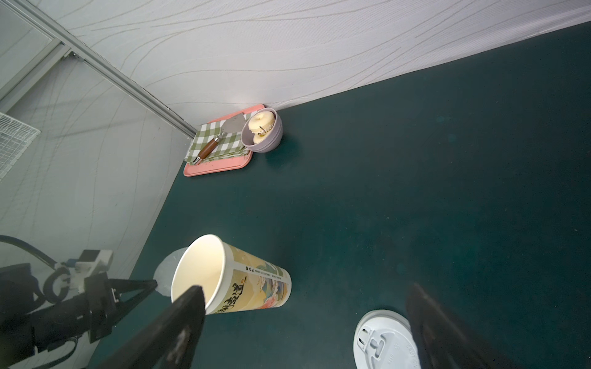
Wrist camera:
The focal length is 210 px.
If this photo were turned upside down, which would then appear higher in it: the cup or the white lid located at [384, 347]?
The white lid
Going from the top of the image toward the bottom, which do you get to later: the white lid or the cup?
The white lid
Which direction word would guide someone correctly about where the white lid is relative to the cup, left or right?
Right
If the white lid is dragged toward the cup, which side of the white lid trails, right or left?
Right
